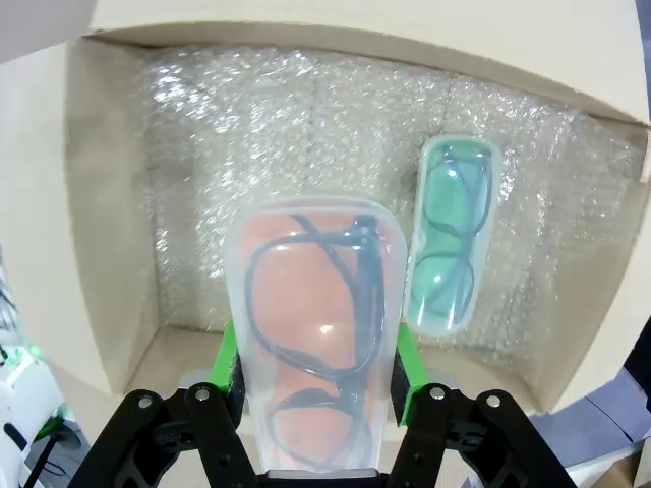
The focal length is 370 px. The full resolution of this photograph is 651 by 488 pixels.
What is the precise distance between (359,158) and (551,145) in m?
0.16

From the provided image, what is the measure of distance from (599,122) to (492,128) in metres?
0.09

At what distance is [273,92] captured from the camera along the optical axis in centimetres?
23.8

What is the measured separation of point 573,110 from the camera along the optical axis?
229 mm

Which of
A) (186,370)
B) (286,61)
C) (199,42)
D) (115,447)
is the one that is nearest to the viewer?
(115,447)

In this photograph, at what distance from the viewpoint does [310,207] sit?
0.12m

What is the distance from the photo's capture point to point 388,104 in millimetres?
246

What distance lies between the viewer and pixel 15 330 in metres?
0.53

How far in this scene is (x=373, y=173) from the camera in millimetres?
267

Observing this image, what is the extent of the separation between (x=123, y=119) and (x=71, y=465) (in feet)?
10.28

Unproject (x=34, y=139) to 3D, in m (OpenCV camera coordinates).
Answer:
(-0.170, -0.064, 0.158)

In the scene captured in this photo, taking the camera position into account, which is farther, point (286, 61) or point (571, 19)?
point (286, 61)

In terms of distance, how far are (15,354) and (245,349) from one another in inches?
28.42

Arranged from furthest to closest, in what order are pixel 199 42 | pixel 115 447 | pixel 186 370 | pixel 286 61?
pixel 186 370
pixel 286 61
pixel 199 42
pixel 115 447

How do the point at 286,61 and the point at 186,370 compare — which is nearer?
the point at 286,61

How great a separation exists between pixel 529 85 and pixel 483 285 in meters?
0.18

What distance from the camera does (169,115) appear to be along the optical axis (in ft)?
0.79

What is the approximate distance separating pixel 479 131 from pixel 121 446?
0.932 ft

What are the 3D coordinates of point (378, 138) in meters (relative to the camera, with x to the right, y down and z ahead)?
(0.038, -0.081, 0.256)

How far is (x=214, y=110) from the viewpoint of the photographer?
0.24 metres

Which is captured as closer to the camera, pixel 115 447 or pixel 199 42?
pixel 115 447

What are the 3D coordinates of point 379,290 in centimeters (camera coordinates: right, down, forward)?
(1.9, 1.4, 12.8)

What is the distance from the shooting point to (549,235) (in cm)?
27.8
